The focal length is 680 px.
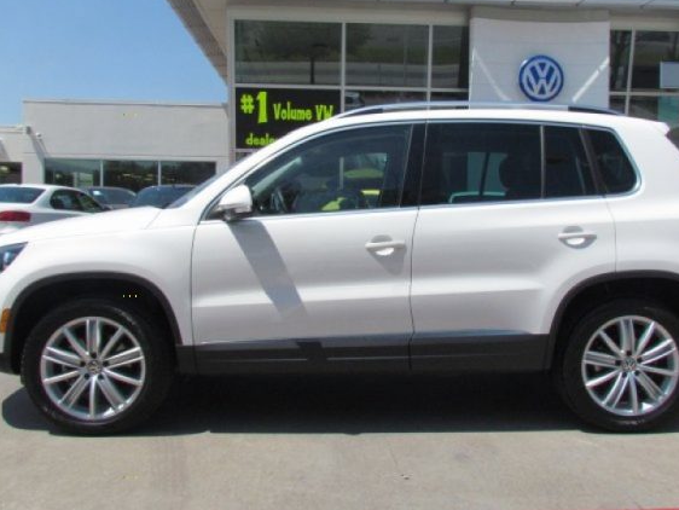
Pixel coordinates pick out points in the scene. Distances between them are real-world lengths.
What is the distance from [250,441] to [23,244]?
72.1 inches

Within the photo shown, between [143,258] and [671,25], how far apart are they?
18.4 meters

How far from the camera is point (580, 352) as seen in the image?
162 inches

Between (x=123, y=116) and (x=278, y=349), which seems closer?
(x=278, y=349)

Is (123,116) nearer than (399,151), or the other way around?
(399,151)

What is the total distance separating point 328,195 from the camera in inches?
163

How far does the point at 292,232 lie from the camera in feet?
13.2

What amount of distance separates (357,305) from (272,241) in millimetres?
626

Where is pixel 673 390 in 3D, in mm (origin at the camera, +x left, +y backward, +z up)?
(-2052, -4133, -834)

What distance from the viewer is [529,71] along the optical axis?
1728cm

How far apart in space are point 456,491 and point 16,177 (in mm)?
33670

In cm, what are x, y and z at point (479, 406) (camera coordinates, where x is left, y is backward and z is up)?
(-98, -477, -106)

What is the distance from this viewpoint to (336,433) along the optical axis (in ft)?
14.0

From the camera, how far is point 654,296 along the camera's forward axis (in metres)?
4.26

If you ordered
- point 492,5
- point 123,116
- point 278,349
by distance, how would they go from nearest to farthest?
point 278,349 → point 492,5 → point 123,116

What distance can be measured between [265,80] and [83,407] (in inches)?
560

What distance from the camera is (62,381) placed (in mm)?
4192

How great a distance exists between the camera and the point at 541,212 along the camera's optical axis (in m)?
4.09

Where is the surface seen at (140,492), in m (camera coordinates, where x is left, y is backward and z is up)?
(1.00, -3.52, -1.20)

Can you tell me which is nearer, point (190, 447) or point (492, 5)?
point (190, 447)

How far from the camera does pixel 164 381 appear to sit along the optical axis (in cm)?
418

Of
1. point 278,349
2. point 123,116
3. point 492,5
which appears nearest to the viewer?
point 278,349

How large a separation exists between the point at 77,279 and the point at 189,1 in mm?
14948
